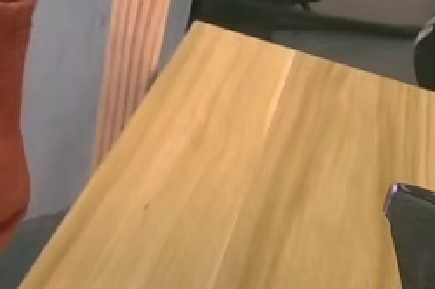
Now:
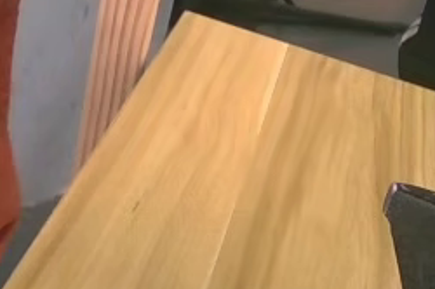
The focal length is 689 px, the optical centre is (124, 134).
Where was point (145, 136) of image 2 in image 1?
[155, 141]
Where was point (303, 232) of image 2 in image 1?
[307, 230]
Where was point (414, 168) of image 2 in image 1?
[418, 168]
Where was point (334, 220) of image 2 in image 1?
[338, 219]
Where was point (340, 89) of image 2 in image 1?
[345, 94]
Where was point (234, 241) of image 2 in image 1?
[239, 239]
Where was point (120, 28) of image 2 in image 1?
[131, 38]
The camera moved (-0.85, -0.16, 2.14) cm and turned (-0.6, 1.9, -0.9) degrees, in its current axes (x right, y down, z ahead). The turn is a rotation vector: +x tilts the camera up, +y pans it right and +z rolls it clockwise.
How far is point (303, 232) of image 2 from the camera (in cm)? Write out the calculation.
In image 1: (307, 230)
Lens distortion: small
Corrected for the turn = (307, 230) rotated by (0.6, -1.9, 0.9) degrees = (281, 225)
Shift in x = 281 - 303 = -22 px
Pixels from centre = 281 - 124 = 157 px
Depth = (focal length × move right - pixels from centre × move ahead) / shift = (689 × (-0.85) - 157 × 2.14) / (-22) = (-585.65 - 335.98) / (-22) = -921.63 / (-22) = 41.9 cm
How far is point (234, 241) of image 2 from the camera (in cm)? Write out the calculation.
In image 1: (239, 239)
Lens distortion: small
Corrected for the turn = (239, 239) rotated by (0.6, -1.9, 0.9) degrees = (214, 233)
Shift in x = 214 - 234 = -20 px
Pixels from centre = 214 - 124 = 90 px
Depth = (focal length × move right - pixels from centre × move ahead) / shift = (689 × (-0.85) - 90 × 2.14) / (-20) = (-585.65 - 192.6) / (-20) = -778.25 / (-20) = 38.9 cm
